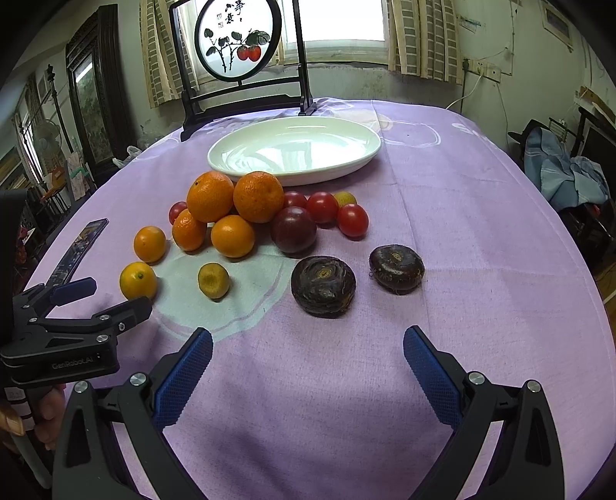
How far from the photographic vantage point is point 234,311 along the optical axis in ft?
0.551

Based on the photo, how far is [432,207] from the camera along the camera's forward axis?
0.226 metres

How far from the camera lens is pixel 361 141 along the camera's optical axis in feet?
1.092

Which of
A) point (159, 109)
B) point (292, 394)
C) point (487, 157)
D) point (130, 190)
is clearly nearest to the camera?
point (292, 394)

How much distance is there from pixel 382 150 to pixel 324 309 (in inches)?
11.41

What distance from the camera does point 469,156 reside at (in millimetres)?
306

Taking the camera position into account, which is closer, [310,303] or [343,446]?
[343,446]

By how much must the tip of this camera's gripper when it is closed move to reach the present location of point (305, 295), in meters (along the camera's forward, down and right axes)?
(0.023, -0.015, -0.004)

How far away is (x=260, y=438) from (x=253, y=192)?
0.171 m

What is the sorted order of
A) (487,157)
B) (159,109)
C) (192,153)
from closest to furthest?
(487,157), (192,153), (159,109)

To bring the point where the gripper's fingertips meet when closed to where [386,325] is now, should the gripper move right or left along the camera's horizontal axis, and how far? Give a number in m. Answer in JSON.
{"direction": "right", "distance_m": 0.051}

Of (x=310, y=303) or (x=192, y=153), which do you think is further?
(x=192, y=153)

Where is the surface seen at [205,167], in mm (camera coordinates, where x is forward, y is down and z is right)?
(352, -161, -175)

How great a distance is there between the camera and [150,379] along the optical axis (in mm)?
63

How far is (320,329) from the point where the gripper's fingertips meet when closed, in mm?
26

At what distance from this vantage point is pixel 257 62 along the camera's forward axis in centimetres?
39.7

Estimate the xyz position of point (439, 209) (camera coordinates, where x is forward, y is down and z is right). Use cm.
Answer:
(22.4, -5.7, 13.9)

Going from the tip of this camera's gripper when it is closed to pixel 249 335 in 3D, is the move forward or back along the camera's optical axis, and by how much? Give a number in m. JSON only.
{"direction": "forward", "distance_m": 0.024}

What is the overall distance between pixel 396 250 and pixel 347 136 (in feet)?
0.895

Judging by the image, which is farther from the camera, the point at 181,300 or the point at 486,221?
the point at 486,221

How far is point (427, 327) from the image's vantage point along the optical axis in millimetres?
143

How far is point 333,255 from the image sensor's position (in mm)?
196

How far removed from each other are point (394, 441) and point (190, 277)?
0.200m

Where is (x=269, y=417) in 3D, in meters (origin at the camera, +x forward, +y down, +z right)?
(0.116, 0.091, -0.023)

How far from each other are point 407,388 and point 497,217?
0.221 m

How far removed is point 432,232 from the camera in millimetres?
202

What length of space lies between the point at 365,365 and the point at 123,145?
1831 millimetres
